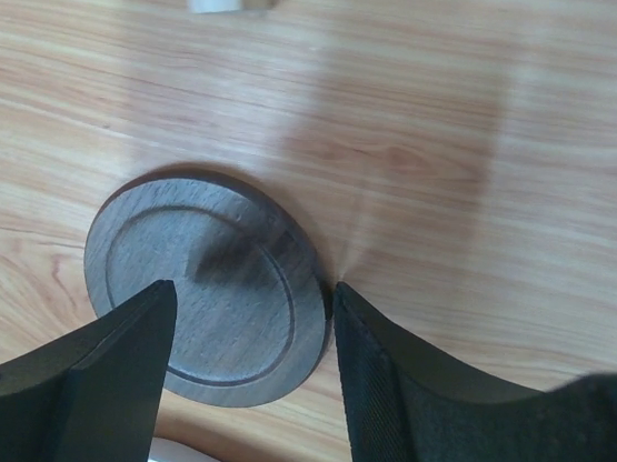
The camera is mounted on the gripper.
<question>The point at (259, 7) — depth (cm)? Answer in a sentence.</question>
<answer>Looking through the camera, the point at (259, 7) is about 11.6 cm away.</answer>
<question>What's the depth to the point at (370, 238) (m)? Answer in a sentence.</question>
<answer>Measured from the camera, the point at (370, 238) is 0.143 m away.</answer>
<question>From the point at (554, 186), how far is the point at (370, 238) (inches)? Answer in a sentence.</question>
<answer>In the real scene, the point at (554, 186) and the point at (370, 238) are separated by 1.9 in, point to point.</answer>
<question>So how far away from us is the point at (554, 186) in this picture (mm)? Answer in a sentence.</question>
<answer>The camera is separated from the point at (554, 186) by 126 mm.</answer>
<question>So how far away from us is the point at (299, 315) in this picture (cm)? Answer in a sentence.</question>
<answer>From the viewpoint of this photo, the point at (299, 315) is 15.2 cm away.</answer>
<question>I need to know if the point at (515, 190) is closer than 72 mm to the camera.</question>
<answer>No.</answer>
